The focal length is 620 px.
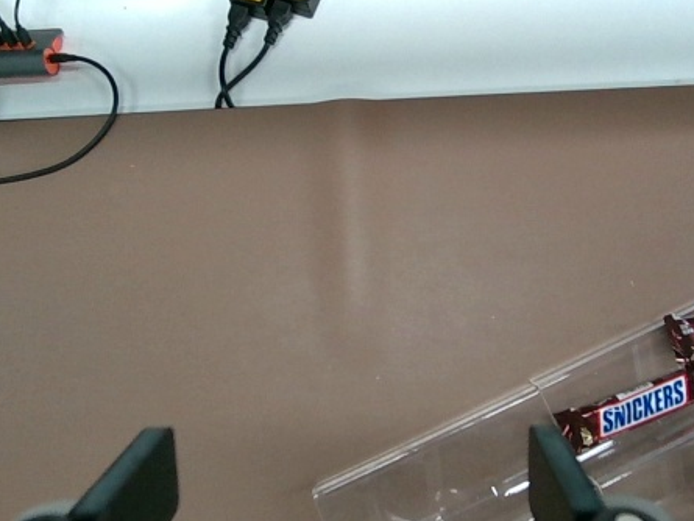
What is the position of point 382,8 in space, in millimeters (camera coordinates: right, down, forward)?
(38, -270, 646)

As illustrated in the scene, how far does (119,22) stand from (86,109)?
0.10 metres

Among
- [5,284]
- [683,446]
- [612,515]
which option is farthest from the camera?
[5,284]

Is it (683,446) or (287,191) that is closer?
(683,446)

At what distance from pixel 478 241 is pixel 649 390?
0.20m

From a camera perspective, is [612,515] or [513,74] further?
[513,74]

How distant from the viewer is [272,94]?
65.5 centimetres

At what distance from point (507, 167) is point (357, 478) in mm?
329

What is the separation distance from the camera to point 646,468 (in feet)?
1.72

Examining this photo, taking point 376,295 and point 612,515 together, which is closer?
point 612,515

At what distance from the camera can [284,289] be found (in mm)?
599

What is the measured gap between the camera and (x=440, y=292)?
58.7 centimetres

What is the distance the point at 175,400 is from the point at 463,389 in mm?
262

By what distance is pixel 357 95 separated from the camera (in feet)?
2.14

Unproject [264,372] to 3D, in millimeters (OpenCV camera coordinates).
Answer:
(-75, 102, 584)

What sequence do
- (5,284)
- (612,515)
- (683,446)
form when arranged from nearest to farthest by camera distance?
(612,515) → (683,446) → (5,284)

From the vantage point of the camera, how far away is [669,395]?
0.50m

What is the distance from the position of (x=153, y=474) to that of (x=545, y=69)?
24.30 inches

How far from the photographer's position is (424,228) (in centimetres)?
60.5

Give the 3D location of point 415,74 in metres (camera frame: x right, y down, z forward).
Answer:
(0.073, -0.199, 0.646)

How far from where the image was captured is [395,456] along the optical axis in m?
0.56

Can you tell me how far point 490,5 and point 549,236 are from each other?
25.7cm

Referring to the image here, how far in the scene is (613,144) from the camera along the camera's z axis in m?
0.62
